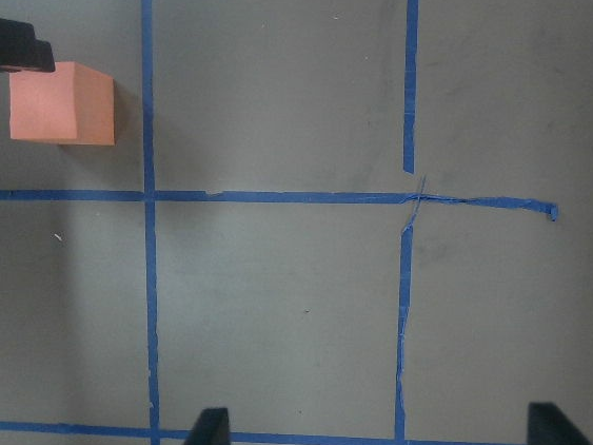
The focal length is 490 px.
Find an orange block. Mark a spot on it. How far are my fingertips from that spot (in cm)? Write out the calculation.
Where the fingertips would meet: at (375, 417), depth ≈ 16.0 cm
Orange block: at (64, 107), depth ≈ 40.4 cm
Forward = object depth - fingertip depth = 40.4 - 16.0 = 24.4 cm
Right of the fingertips ≈ -23.9 cm
Down from the fingertips ≈ -16.9 cm
Straight-line distance = √(forward² + right² + down²) = √(24.4² + (-23.9)² + (-16.9)²) = 38.1 cm
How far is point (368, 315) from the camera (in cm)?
46.9
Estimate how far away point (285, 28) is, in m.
0.444
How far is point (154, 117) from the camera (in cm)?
46.1
